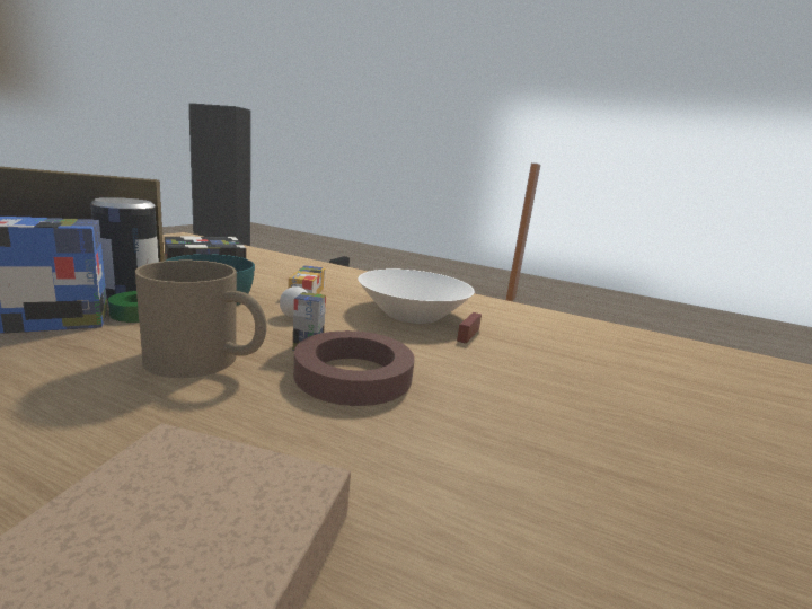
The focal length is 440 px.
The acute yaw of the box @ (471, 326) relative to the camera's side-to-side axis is 66 deg.
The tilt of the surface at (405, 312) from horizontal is 45 deg.
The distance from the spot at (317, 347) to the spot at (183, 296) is 12.6 cm.
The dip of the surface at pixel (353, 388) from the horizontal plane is 90 deg.
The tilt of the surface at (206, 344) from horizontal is 90 deg.
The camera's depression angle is 17 deg.
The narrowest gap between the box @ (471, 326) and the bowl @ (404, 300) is 1.7 cm.
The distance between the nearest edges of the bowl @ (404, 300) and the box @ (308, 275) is 6.5 cm.
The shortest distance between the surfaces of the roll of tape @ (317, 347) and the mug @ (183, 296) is 2.9 cm.
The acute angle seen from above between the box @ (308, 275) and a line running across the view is 88 deg.
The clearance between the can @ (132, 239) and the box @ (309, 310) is 22.3 cm.
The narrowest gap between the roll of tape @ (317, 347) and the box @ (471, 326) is 10.6 cm.
